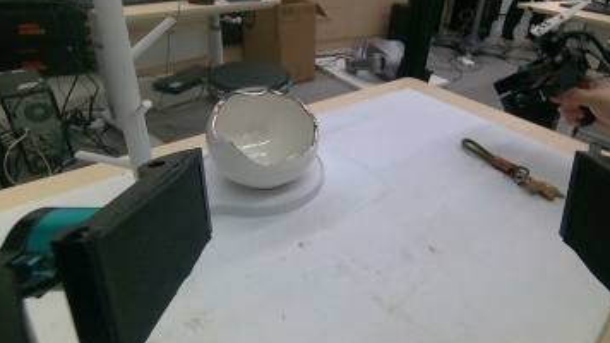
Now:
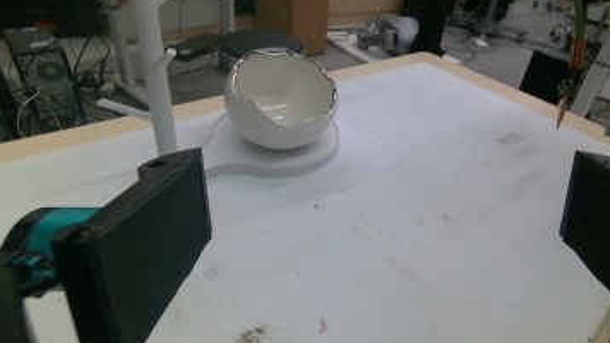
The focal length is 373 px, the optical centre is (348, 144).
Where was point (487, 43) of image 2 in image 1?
[473, 62]
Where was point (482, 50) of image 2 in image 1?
[469, 69]
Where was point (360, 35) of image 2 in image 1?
[348, 60]
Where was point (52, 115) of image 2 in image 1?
[40, 156]
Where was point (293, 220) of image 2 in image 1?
[278, 261]
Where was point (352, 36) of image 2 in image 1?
[340, 62]
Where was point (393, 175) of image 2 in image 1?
[378, 207]
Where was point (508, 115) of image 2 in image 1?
[491, 138]
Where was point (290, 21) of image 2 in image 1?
[278, 50]
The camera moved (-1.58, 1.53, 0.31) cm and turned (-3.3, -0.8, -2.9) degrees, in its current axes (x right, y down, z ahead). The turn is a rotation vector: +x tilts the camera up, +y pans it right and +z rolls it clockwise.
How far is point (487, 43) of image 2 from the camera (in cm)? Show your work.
Same point in image 1: (473, 62)
Lens distortion: small
Corrected for the turn = (473, 62) rotated by (3.3, 0.8, 2.9) degrees = (485, 45)
Disparity in x = 485 - 487 = -2 px, too small to triangulate
Depth by eye ≈ 338.5 cm
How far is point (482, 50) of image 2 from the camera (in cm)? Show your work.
Same point in image 1: (469, 69)
Lens distortion: small
Corrected for the turn = (469, 69) rotated by (3.3, 0.8, 2.9) degrees = (481, 52)
Disparity in y = 52 - 50 = 2 px, too small to triangulate
Depth by eye ≈ 319.7 cm
